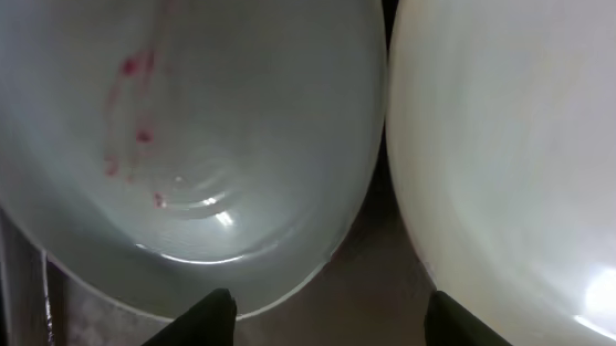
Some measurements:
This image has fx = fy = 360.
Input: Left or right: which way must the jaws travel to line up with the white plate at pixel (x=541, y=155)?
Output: right
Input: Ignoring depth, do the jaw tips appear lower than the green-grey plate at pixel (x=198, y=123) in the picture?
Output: yes
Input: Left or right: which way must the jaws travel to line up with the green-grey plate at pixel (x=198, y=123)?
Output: left
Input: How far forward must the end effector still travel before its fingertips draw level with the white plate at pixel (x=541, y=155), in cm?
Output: about 2.9 cm
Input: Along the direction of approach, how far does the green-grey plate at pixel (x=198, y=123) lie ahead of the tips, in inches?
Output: about 2.5 in
